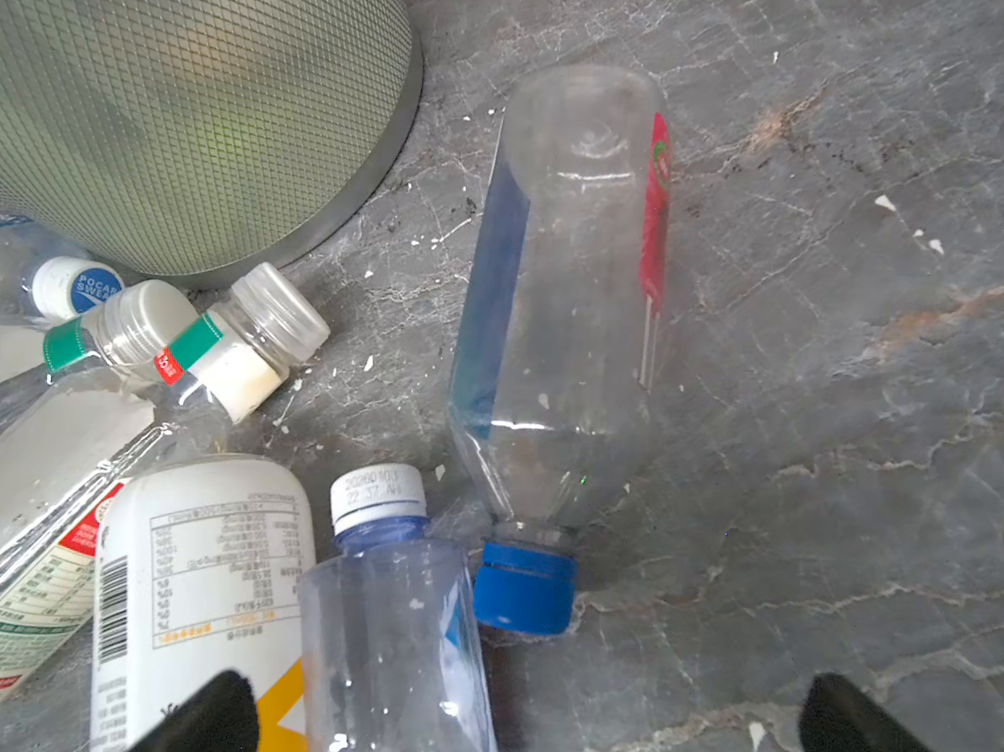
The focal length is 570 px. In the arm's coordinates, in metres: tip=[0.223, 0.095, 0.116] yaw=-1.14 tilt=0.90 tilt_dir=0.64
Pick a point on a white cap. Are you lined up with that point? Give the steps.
White cap: pixel (379, 498)
Where the gripper would land if lowered straight down: (608, 661)
Error right in the image ≈ -0.068 m
Error up in the image ≈ 0.049 m
Image right, in the arm's axes = (cos(yaw), sin(yaw)) = (cos(-1.14), sin(-1.14)) = (0.418, -0.909)
Image up, in the arm's axes = (-sin(yaw), cos(yaw)) = (0.909, 0.418)
Move = error right × image right + error up × image up = -0.068 × (0.418, -0.909) + 0.049 × (0.909, 0.418) = (0.016, 0.082) m
New position = tip + move = (0.223, 0.095) + (0.016, 0.082) = (0.239, 0.177) m
Length of the move = √(0.016² + 0.082²) = 0.084 m
Lined up (within 0.02 m)? 0.084 ≥ 0.02, so no
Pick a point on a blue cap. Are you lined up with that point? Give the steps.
Blue cap: pixel (526, 593)
Where the gripper would land if lowered straight down: (608, 661)
Error right in the image ≈ -0.018 m
Error up in the image ≈ 0.019 m
Image right, in the arm's axes = (cos(yaw), sin(yaw)) = (cos(-1.14), sin(-1.14)) = (0.418, -0.909)
Image up, in the arm's axes = (-sin(yaw), cos(yaw)) = (0.909, 0.418)
Move = error right × image right + error up × image up = -0.018 × (0.418, -0.909) + 0.019 × (0.909, 0.418) = (0.010, 0.024) m
New position = tip + move = (0.223, 0.095) + (0.010, 0.024) = (0.233, 0.119) m
Length of the move = √(0.010² + 0.024²) = 0.026 m
Lined up (within 0.02 m)? 0.026 ≥ 0.02, so no
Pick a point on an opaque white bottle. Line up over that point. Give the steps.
Opaque white bottle: pixel (198, 568)
Where the gripper would land if lowered straight down: (608, 661)
Error right in the image ≈ -0.114 m
Error up in the image ≈ 0.027 m
Image right, in the arm's axes = (cos(yaw), sin(yaw)) = (cos(-1.14), sin(-1.14)) = (0.418, -0.909)
Image up, in the arm's axes = (-sin(yaw), cos(yaw)) = (0.909, 0.418)
Move = error right × image right + error up × image up = -0.114 × (0.418, -0.909) + 0.027 × (0.909, 0.418) = (-0.023, 0.115) m
New position = tip + move = (0.223, 0.095) + (-0.023, 0.115) = (0.200, 0.210) m
Length of the move = √((-0.023)² + 0.115²) = 0.117 m
Lined up to begin with (within 0.02 m)? 0.117 ≥ 0.02, so no
